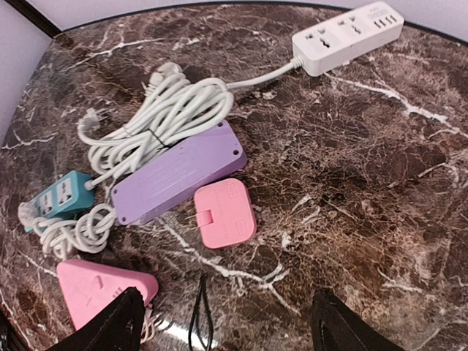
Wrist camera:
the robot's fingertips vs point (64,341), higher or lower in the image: higher
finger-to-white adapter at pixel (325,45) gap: 27.9 cm
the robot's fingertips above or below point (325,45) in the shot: below
